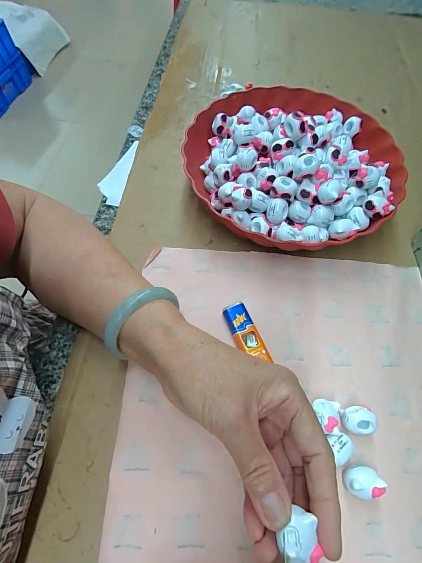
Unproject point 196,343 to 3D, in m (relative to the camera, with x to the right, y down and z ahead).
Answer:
(-0.009, 0.039, 0.178)

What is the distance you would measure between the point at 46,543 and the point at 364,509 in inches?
9.18

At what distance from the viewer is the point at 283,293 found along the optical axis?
0.290m

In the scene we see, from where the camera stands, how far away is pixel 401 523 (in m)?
0.210

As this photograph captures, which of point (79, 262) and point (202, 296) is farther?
point (202, 296)

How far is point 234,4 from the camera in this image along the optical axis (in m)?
0.595

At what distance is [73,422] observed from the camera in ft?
0.770

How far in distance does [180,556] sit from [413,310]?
0.964ft

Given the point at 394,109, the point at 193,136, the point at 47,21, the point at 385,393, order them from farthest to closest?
1. the point at 47,21
2. the point at 394,109
3. the point at 193,136
4. the point at 385,393

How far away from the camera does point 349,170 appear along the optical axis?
314 mm

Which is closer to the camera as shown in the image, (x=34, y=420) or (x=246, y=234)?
(x=34, y=420)

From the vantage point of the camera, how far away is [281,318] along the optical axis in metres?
0.276

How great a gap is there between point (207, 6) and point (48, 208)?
0.606 m

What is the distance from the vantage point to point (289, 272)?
0.993 ft

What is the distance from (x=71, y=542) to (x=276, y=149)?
0.388 meters

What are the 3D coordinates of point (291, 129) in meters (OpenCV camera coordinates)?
(0.087, -0.163, 0.304)

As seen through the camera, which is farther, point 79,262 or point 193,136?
point 193,136

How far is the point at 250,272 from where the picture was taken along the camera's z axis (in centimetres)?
30.1

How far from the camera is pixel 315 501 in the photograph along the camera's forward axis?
14.9 centimetres

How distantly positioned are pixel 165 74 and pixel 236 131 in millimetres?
249

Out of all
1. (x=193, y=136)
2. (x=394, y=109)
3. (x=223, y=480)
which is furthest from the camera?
(x=394, y=109)

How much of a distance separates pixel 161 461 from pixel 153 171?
12.68 inches

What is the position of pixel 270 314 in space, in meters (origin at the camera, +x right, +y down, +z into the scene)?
(0.058, 0.032, 0.278)
